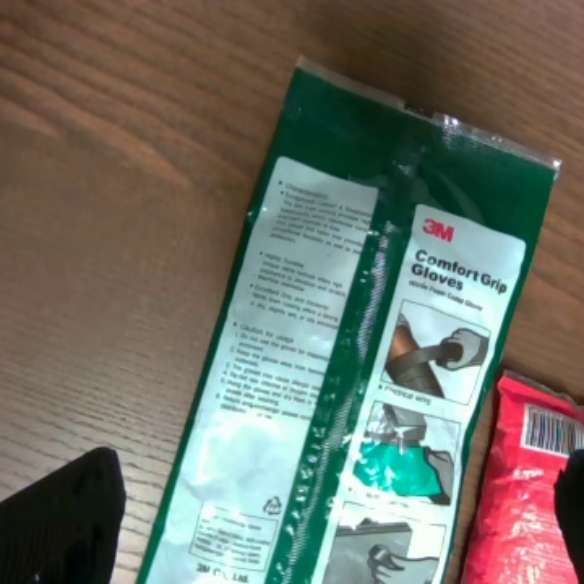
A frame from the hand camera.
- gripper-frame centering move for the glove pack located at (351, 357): 0.7 cm to the right / 5.9 cm down
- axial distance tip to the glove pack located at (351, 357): 13.1 cm
